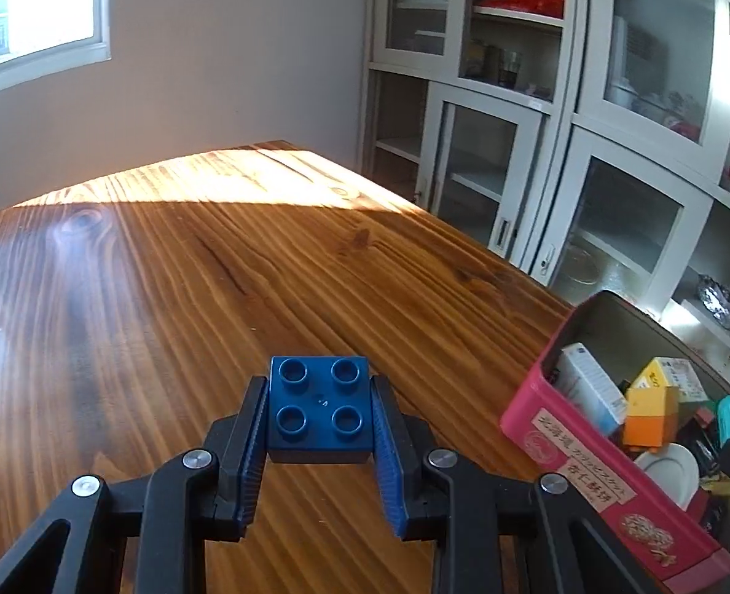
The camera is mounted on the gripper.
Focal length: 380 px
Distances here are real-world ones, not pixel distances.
From the spot at <428, 485> to the spot at <242, 415> it is 5.1 cm.
The spot at <242, 415> is at a depth of 9.3 cm.
Measured in 3D, the distance from the spot at <509, 107> to the spot at <435, 160> is 36.5 cm.
The spot at <428, 485> has a depth from the camera of 7.7 cm.
For the spot at <330, 342> versus the spot at <62, 26>, the deeper object is the spot at <62, 26>.
